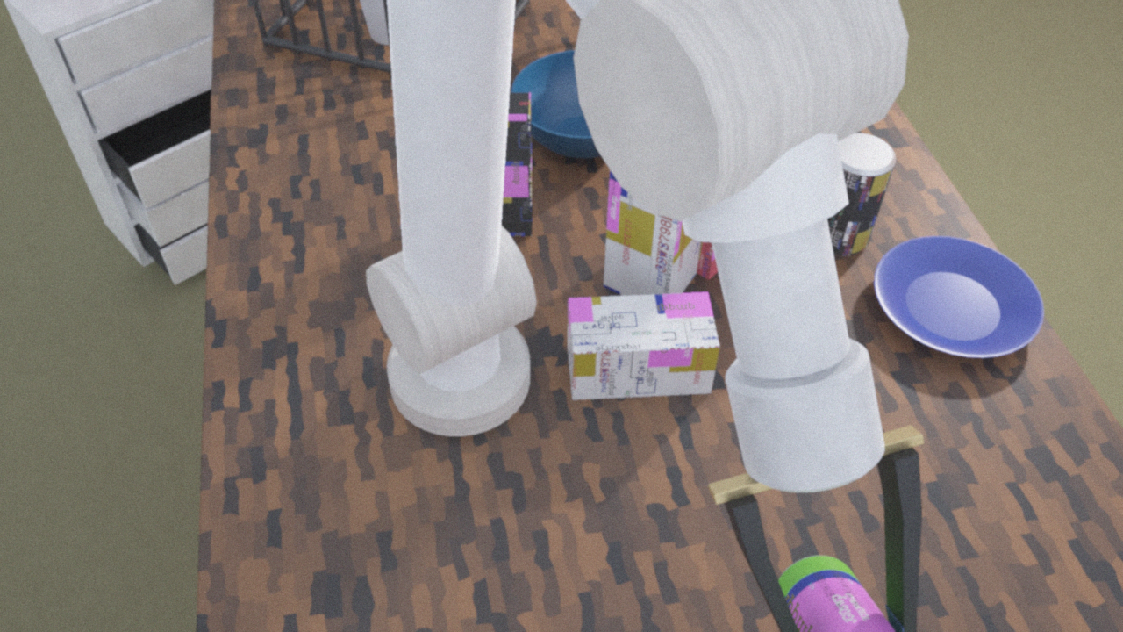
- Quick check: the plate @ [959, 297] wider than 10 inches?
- nope
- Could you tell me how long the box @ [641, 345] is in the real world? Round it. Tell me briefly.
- Best guess, 5 inches.
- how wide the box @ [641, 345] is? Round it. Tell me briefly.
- Around 4 inches across.
